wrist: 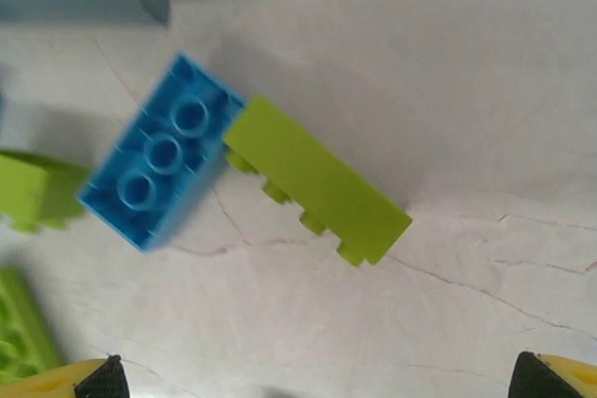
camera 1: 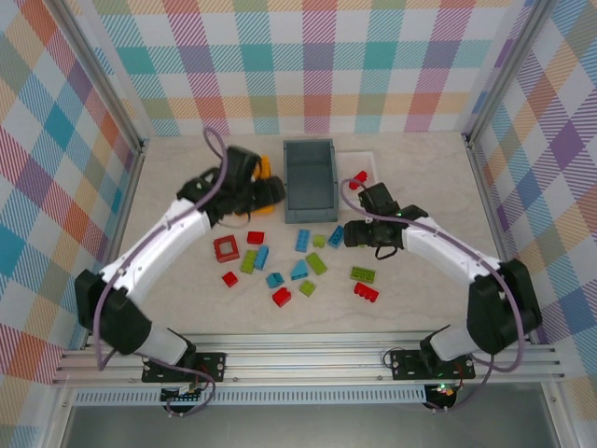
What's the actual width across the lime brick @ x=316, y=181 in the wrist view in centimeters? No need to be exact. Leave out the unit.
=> 2
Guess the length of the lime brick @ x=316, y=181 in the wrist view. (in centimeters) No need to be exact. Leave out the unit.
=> 6
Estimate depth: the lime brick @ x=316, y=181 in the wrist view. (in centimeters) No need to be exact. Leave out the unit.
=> 15
